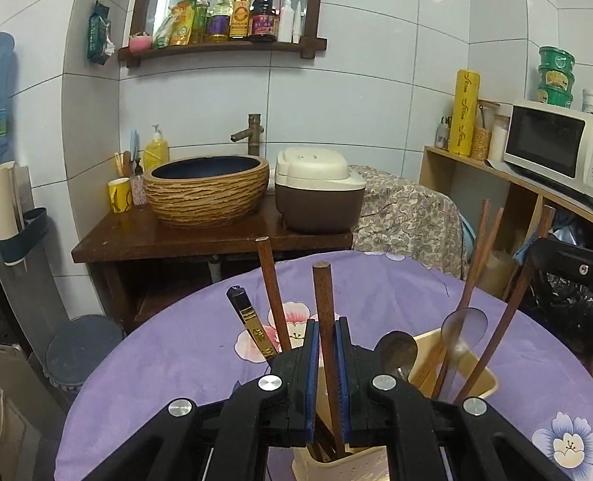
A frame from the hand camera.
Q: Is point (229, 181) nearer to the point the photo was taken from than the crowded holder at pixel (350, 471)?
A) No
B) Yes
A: A
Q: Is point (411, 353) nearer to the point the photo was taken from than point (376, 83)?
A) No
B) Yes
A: B
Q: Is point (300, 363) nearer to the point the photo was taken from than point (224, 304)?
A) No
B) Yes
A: B
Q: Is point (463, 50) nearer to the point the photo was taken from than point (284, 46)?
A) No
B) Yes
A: A
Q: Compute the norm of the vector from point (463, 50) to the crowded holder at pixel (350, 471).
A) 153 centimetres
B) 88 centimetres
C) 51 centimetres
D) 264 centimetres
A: A
